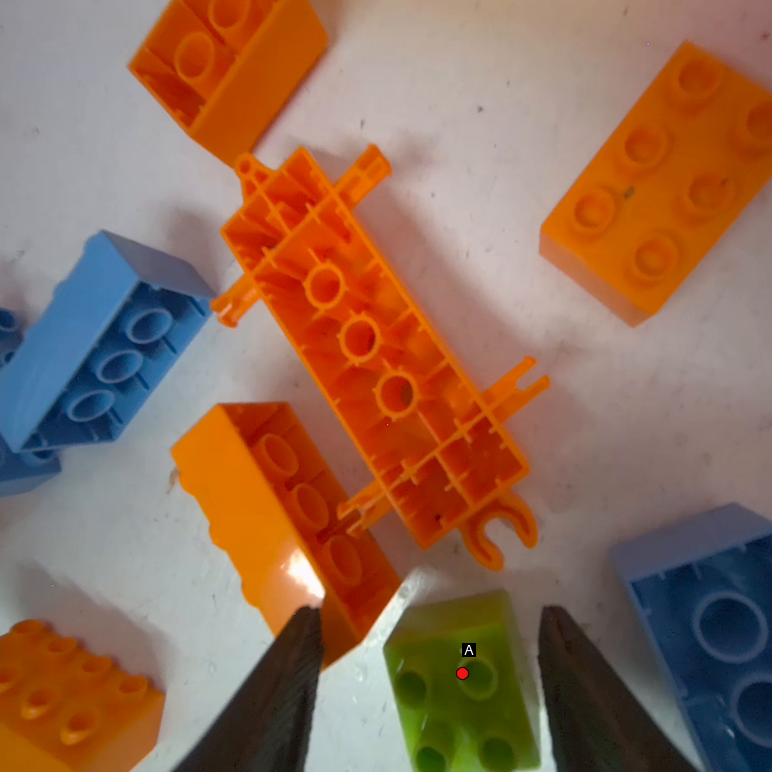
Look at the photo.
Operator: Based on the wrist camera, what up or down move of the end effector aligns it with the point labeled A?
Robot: Down 1.4 centimetres
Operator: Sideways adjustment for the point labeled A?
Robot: Right 1.0 centimetres
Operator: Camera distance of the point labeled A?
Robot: Approximately 10.0 centimetres
